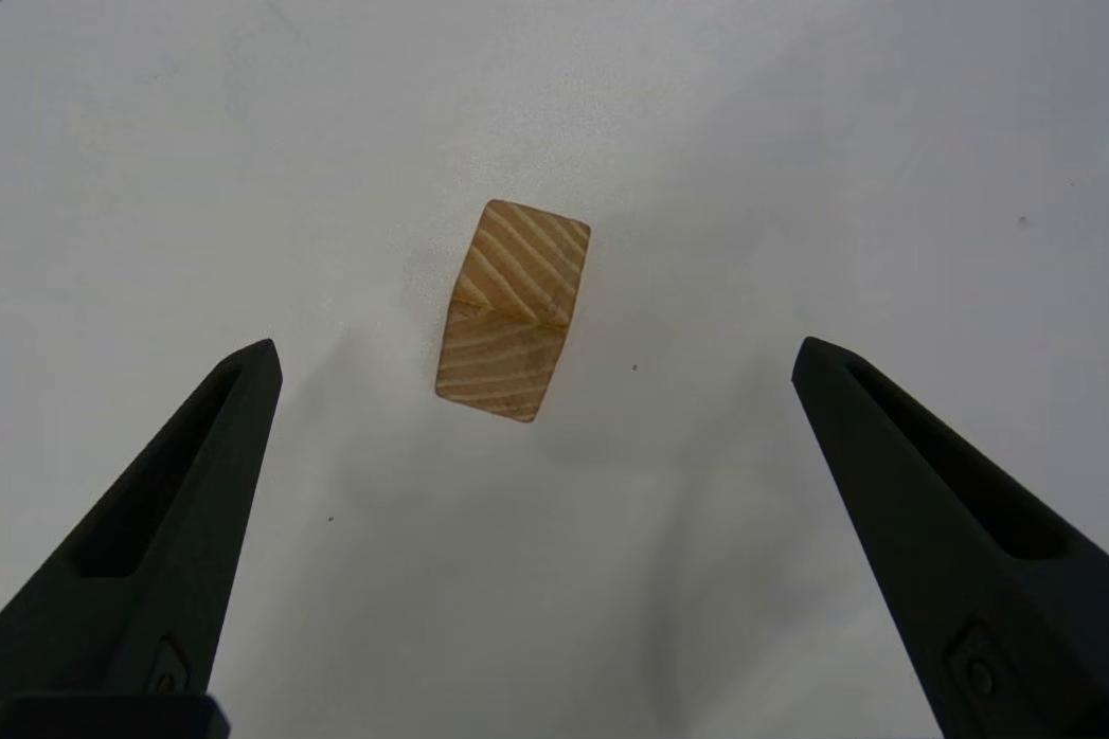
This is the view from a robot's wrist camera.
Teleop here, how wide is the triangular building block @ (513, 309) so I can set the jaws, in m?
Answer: 0.024 meters
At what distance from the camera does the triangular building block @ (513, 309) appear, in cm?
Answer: 13.7 centimeters
